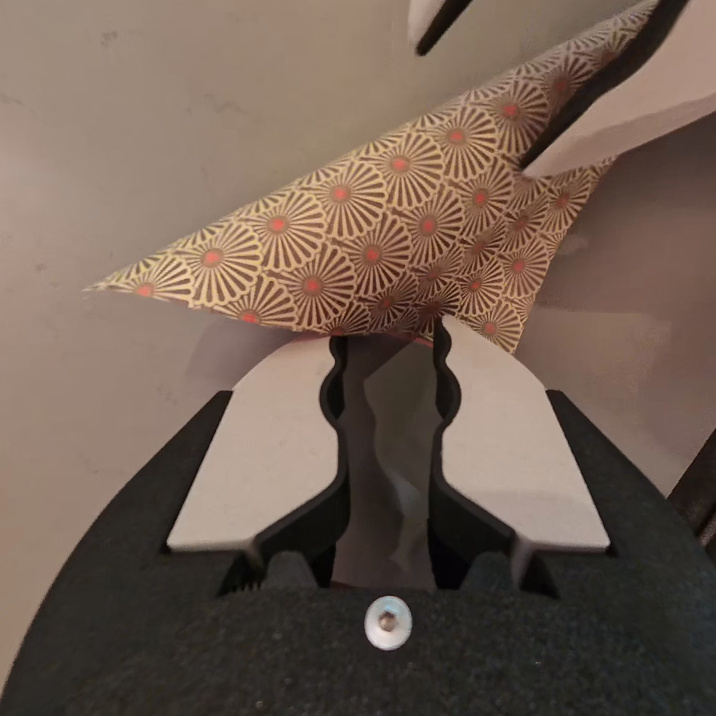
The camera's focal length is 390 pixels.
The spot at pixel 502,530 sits 62 mm from the camera.
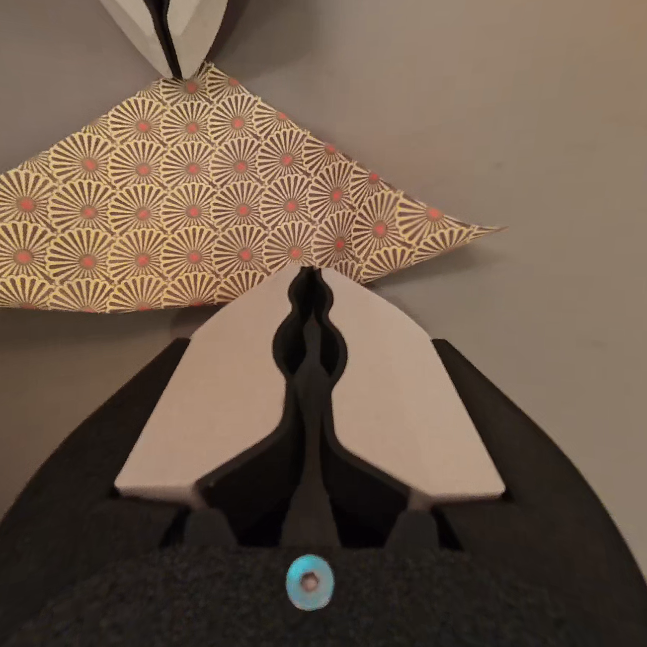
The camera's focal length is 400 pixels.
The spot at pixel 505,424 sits 76 mm from the camera.
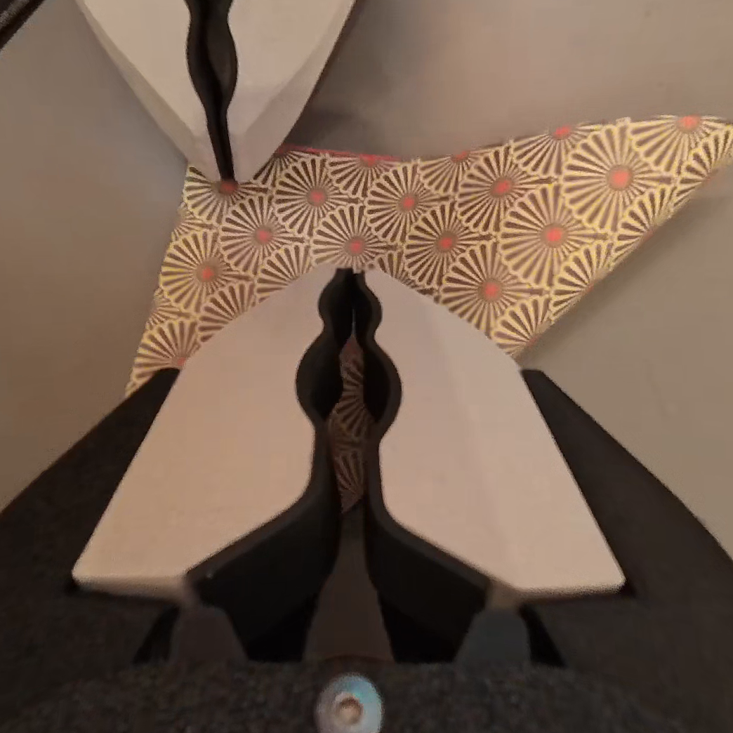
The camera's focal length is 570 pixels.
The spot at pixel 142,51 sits 117 mm from the camera.
